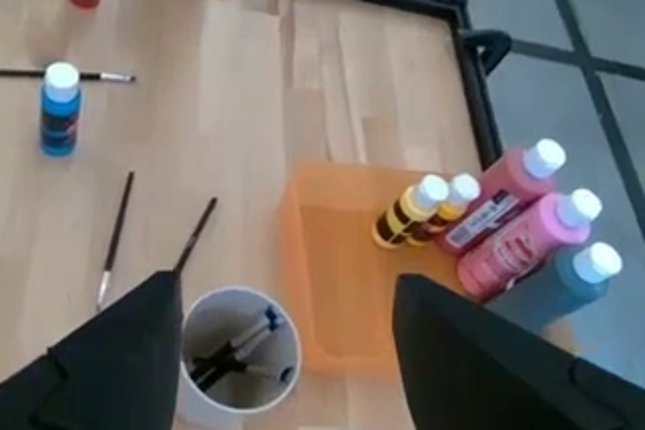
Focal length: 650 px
Would moving the gripper 18 cm in its pointing direction leave it still before the cup? (yes/no)

yes

Tell me how to nudge the arm so it's aiming right at the cup. Answer in a sentence.

Centering the claw on the cup means moving it 1 cm to the left and 19 cm down.

